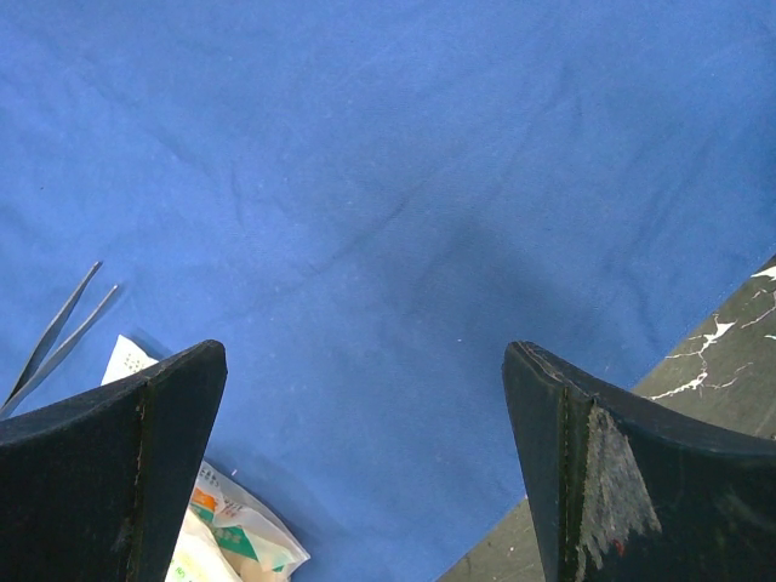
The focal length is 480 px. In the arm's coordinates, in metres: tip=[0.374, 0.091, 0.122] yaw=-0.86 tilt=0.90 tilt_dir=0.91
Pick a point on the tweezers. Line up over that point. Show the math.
Tweezers: pixel (36, 370)
Going straight down, the gripper lands at: (413, 327)
Offset right in the image: about -0.237 m
Offset up in the image: about -0.031 m
Image right, in the arm's axes = (cos(yaw), sin(yaw)) = (cos(-0.86), sin(-0.86)) = (0.652, -0.758)
Image up, in the arm's axes = (-sin(yaw), cos(yaw)) = (0.758, 0.652)
Move = offset right * image right + offset up * image up = -0.237 * (0.652, -0.758) + (-0.031) * (0.758, 0.652) = (-0.178, 0.159) m
Target = tip + move = (0.374, 0.091) + (-0.178, 0.159) = (0.196, 0.250) m
Length of the move = sqrt((-0.178)^2 + 0.159^2) = 0.239 m
Lined up before moving (within 0.02 m)? 0.239 >= 0.02, so no
